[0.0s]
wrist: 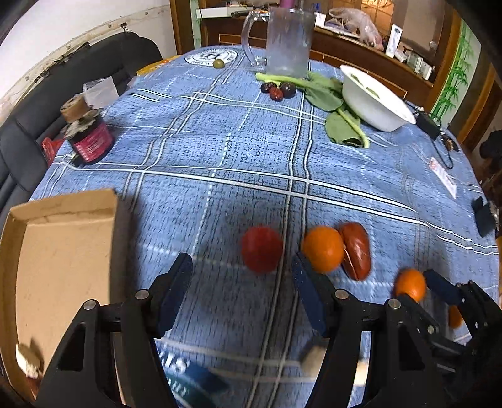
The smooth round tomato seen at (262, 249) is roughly 28 mm across.
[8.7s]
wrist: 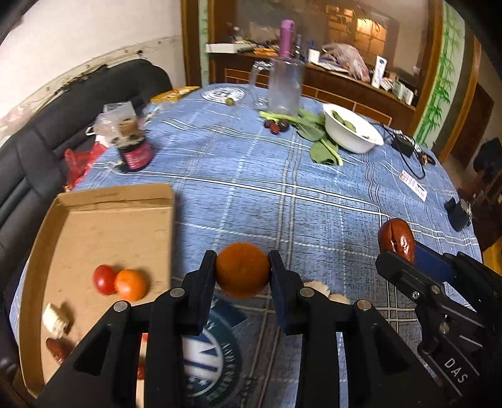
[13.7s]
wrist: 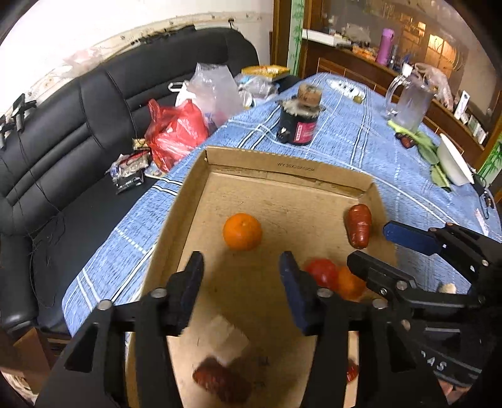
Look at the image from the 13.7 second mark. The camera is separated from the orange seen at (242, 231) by 157 mm.
